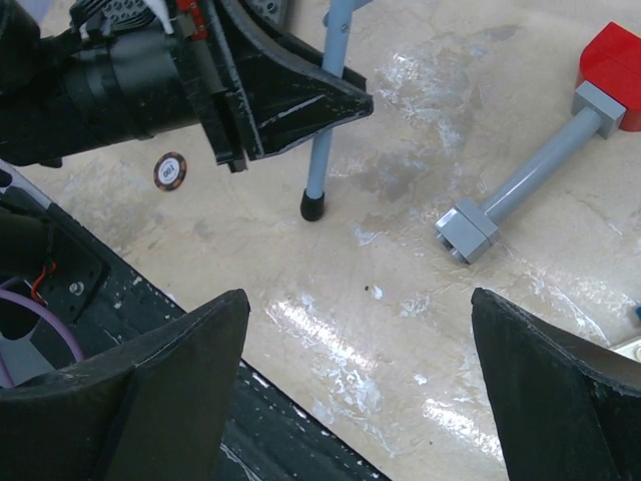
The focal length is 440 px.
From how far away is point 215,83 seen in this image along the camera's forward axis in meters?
0.228

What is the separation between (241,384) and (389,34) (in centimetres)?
31.9

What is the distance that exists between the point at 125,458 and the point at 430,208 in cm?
27.9

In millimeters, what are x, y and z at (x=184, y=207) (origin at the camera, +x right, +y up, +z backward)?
(-129, 31, -432)

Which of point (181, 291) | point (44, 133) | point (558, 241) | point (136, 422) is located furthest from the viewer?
point (181, 291)

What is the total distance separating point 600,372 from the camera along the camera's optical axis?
75mm

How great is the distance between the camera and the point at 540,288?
28.0 cm

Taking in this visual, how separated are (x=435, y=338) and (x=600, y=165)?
6.44 inches

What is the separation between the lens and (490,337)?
12.3 centimetres

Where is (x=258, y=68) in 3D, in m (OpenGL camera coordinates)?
(-0.033, 0.092, -0.238)

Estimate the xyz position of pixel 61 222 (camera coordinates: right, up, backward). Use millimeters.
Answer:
(-284, 19, -504)

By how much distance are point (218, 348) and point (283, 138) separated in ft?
0.593

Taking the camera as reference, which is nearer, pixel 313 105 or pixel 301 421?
pixel 313 105

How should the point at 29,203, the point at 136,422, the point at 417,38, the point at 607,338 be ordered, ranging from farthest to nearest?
the point at 29,203, the point at 417,38, the point at 607,338, the point at 136,422

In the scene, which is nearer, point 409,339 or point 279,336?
point 409,339

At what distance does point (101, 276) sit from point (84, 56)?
28.0 centimetres

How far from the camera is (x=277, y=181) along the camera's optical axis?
1.279ft

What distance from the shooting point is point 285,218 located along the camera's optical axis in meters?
0.379

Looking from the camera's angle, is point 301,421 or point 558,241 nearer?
point 558,241

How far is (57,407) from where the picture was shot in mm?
63

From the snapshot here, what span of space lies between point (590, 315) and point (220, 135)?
251mm

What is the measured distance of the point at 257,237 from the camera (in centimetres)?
38.8

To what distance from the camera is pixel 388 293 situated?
32.7cm
